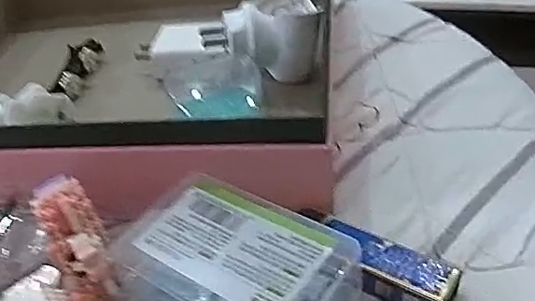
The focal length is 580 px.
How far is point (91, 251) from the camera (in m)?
0.22
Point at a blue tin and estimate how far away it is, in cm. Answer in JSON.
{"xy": [400, 267], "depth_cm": 22.6}
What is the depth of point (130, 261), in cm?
22.5
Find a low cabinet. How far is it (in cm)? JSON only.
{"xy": [520, 21], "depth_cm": 111.1}
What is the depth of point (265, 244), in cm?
22.1
